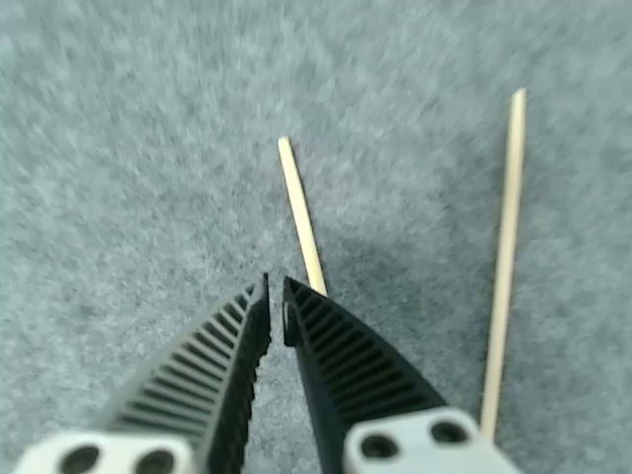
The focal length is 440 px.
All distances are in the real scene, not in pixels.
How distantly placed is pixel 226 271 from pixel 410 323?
0.08m

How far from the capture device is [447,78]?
0.19 metres

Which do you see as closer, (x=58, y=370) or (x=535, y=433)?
(x=58, y=370)

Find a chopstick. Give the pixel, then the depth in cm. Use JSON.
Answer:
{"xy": [298, 207], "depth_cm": 18.6}

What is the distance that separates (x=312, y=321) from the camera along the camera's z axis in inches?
4.46

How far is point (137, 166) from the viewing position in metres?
0.18

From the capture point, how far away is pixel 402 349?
0.640 ft

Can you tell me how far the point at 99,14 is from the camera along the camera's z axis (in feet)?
0.59

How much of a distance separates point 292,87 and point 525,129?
105mm

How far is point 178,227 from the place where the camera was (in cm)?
18.3

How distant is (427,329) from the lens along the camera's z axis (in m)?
0.20

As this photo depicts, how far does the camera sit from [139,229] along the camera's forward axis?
0.18 meters

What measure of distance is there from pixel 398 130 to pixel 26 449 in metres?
0.20

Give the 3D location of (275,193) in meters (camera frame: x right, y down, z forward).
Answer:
(-0.016, -0.019, 0.187)

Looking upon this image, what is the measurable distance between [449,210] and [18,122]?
0.18 m

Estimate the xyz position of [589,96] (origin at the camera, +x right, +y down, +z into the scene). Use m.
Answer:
(0.124, -0.064, 0.202)

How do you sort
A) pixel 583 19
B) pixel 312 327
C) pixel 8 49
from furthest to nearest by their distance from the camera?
pixel 583 19 → pixel 8 49 → pixel 312 327

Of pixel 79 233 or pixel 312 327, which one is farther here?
pixel 79 233
